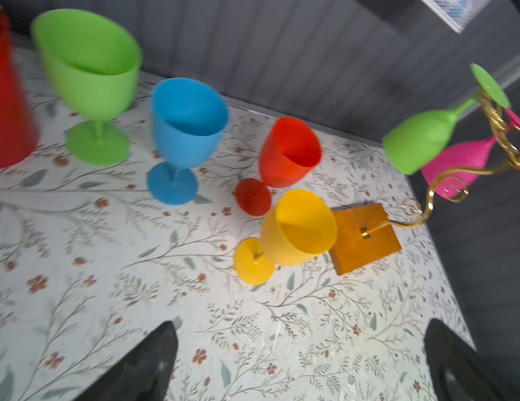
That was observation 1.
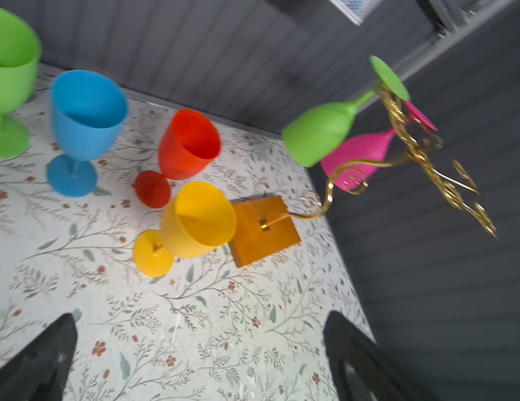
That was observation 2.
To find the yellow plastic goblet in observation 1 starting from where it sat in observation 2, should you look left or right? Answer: right
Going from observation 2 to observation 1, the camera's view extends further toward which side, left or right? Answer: left
